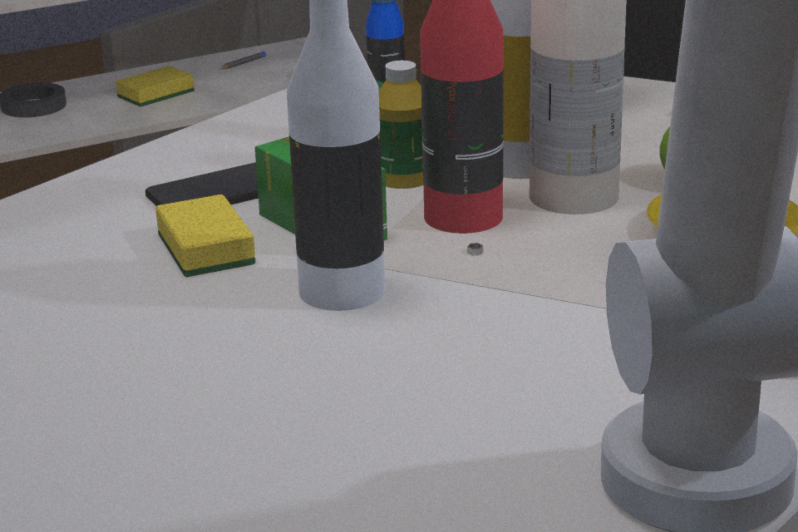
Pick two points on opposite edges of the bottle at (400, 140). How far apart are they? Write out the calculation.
Real span ~ 12.7 cm
Edge pixels: (399, 60), (402, 188)
Span in the image = sqrt((402 - 399)**2 + (188 - 60)**2) = 128 px
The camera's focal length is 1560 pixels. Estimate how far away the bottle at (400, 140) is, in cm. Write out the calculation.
Distance from the camera = focal length * real span / span in the image = 1560 * 12.7 / 128 = 154.8 cm
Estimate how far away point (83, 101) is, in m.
2.707
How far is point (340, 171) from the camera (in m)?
1.277
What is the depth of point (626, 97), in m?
1.788
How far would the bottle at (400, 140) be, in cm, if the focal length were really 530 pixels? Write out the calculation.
Distance from the camera = focal length * real span / span in the image = 530 * 12.7 / 128 = 52.6 cm
